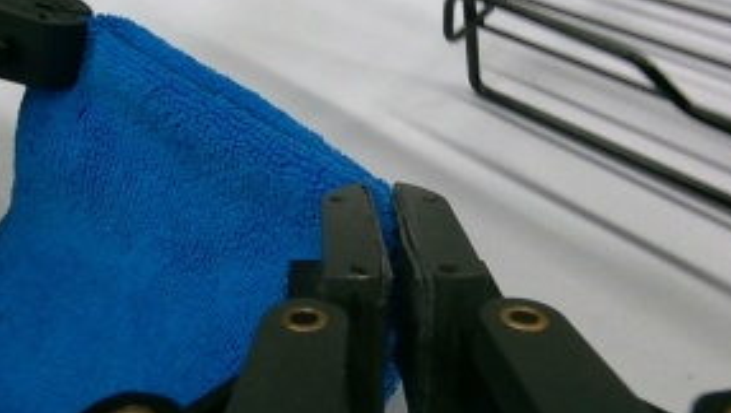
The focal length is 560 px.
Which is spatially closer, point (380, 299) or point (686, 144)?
point (380, 299)

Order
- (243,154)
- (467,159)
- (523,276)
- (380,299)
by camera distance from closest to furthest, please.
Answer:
(380,299)
(243,154)
(523,276)
(467,159)

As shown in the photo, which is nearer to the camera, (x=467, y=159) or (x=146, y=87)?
(x=146, y=87)

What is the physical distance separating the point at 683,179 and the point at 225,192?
0.140 meters

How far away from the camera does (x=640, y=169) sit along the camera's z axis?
7.25 inches

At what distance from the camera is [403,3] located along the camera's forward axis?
10.01 inches

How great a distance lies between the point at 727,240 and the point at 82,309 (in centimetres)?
19.3

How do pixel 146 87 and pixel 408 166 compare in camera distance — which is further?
pixel 408 166

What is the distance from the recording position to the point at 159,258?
16.1cm

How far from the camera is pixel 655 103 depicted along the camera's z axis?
0.197 meters

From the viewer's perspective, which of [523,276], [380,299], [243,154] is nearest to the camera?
[380,299]

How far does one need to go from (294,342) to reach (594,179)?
149mm

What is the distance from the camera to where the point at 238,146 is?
0.149m

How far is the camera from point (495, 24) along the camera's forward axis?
9.28 inches

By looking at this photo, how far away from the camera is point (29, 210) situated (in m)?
0.180

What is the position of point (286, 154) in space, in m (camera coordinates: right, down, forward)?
(-0.020, -0.013, 0.136)

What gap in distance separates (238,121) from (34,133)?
0.077 meters

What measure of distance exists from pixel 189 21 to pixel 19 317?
17.4 centimetres

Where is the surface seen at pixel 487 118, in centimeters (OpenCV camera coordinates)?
(4.5, -3.3, 20.7)

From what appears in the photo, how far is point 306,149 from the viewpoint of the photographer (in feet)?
0.443

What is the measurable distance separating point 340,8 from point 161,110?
0.132 m

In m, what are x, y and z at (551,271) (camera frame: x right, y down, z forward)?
(0.055, 0.019, 0.170)

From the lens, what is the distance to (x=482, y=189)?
191 millimetres
